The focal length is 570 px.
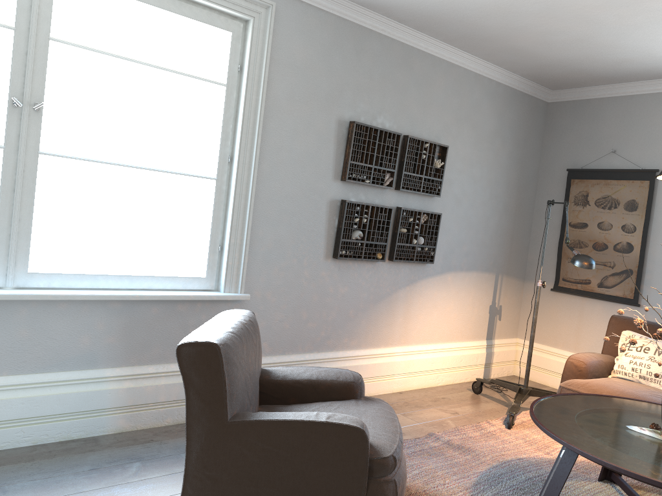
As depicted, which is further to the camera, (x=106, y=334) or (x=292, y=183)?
(x=292, y=183)

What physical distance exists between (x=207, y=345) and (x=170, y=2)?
6.65ft

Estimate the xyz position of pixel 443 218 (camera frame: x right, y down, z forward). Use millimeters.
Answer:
(923, -211, 4718)

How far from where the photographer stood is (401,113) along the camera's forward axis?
4.29m

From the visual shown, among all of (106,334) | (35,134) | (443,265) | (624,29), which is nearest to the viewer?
(35,134)

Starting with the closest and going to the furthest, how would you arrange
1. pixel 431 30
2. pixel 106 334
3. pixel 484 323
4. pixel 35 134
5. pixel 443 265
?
1. pixel 35 134
2. pixel 106 334
3. pixel 431 30
4. pixel 443 265
5. pixel 484 323

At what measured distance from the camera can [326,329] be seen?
13.3ft

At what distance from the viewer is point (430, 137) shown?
4.52m

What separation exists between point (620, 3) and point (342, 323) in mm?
2671

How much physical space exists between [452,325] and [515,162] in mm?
1627

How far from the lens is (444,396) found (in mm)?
4568

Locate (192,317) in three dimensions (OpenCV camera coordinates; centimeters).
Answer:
(-82, 43, 339)

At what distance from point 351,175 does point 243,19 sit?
1220mm

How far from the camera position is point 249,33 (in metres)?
3.43

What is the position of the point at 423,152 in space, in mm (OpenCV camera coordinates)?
(709, -700, 4380)

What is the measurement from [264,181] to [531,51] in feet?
7.70

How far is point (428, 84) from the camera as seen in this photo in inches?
175

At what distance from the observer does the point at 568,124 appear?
5330mm

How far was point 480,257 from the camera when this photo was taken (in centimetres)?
509

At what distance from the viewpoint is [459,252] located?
16.1 ft

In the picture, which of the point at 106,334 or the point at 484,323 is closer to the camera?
the point at 106,334

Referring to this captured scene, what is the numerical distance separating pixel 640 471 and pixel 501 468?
1.10 meters

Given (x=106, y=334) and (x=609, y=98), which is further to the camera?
(x=609, y=98)
